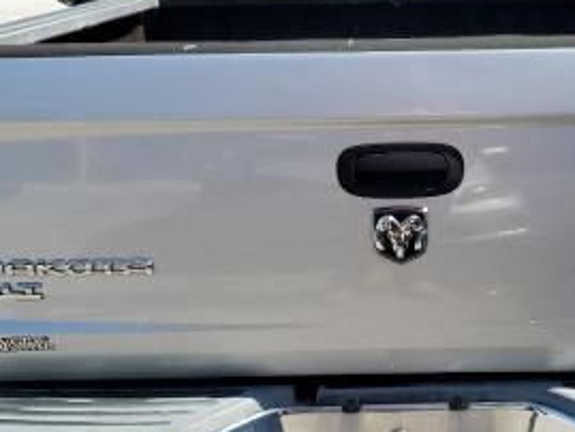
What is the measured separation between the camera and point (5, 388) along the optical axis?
2.35 meters

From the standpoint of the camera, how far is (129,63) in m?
2.12

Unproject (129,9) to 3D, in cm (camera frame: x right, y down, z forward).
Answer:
(-52, -69, 357)

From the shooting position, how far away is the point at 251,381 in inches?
91.0

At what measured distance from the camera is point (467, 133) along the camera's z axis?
207 cm

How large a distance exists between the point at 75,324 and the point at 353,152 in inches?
27.4

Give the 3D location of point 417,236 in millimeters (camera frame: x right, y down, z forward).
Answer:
(270, 42, 2136)

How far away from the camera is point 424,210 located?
2119mm

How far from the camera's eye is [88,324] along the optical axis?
7.42ft

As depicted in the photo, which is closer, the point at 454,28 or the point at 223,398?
the point at 223,398

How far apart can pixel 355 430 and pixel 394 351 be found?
0.19 metres

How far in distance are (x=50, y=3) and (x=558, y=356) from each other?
774 inches

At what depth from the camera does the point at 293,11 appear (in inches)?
154

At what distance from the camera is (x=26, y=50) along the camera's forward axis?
218 cm

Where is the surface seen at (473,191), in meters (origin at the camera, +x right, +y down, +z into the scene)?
(0.38, -0.05, 2.10)

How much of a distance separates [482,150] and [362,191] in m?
0.26

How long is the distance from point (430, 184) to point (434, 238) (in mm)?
113

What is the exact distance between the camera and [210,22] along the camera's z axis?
4.00 metres

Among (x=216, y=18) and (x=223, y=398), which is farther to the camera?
(x=216, y=18)

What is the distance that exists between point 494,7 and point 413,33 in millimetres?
324
